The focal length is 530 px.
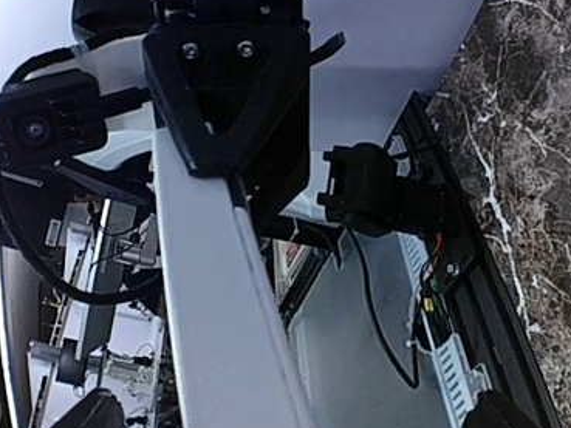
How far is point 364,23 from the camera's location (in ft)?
2.098

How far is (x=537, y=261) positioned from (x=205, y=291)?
1.280ft

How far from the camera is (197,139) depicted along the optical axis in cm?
16.1

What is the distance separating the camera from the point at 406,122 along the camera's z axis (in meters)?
0.729

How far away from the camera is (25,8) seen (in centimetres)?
60.1

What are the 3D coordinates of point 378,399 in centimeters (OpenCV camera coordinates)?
(11.5, 23.6, 63.9)

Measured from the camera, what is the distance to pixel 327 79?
701mm

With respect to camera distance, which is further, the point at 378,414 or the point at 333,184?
the point at 378,414

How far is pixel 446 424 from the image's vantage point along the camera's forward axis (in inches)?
19.50

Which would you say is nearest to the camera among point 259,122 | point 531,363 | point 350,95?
point 259,122

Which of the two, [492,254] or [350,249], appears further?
[350,249]

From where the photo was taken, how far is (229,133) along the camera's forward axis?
0.163 meters

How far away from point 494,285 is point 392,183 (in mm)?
151

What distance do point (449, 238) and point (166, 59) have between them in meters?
0.443

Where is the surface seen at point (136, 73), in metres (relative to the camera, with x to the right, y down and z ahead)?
(-0.068, -0.063, 0.229)

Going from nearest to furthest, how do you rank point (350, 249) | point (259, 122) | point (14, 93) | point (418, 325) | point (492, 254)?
1. point (259, 122)
2. point (14, 93)
3. point (492, 254)
4. point (418, 325)
5. point (350, 249)

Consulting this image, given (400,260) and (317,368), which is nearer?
(400,260)

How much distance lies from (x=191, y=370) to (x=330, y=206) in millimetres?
443

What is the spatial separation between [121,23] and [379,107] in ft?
1.697

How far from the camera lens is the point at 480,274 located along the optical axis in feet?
1.647

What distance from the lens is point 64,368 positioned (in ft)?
10.802

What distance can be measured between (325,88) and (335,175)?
215mm

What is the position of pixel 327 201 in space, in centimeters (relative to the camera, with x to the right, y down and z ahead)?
(4.3, -1.3, 54.0)
